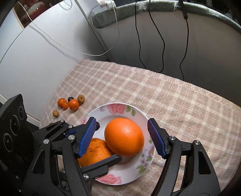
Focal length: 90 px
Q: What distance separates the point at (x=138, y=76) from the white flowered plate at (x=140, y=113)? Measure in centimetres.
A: 13.2cm.
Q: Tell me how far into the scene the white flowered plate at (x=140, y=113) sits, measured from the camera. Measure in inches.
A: 7.0in.
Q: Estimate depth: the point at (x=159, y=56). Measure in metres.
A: 0.340m.
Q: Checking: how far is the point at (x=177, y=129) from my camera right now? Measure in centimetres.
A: 15.9cm.
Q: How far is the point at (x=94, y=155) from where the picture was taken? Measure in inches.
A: 5.0in.
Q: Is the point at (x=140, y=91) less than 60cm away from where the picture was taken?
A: Yes.
